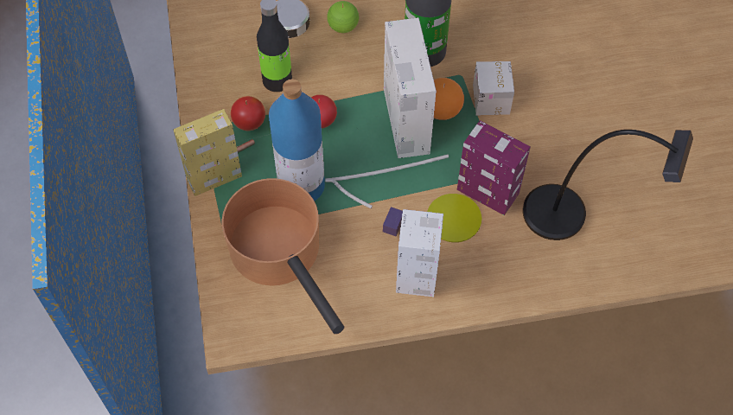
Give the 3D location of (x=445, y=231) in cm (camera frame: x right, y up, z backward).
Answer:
(14.6, -4.4, -198.3)

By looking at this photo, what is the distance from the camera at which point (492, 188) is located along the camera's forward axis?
1.954m

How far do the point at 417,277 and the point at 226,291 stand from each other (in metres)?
0.348

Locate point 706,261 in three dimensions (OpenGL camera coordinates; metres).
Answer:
(0.618, -0.098, -1.957)

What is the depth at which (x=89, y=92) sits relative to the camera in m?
2.129

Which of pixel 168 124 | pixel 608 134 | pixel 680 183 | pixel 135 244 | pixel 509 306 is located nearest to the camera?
pixel 608 134

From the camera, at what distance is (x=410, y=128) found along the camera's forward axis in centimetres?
198.2

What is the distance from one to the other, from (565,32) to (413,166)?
45.9 centimetres

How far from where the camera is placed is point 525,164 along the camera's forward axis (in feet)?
6.324

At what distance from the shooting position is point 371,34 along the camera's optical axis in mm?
2218

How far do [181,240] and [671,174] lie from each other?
4.620ft

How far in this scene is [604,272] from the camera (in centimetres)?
194.5

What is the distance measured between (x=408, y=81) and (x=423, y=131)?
131 millimetres

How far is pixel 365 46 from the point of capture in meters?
2.202

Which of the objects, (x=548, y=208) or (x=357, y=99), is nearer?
(x=548, y=208)

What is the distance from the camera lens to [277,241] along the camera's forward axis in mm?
1971

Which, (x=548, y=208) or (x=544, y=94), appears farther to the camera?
(x=544, y=94)
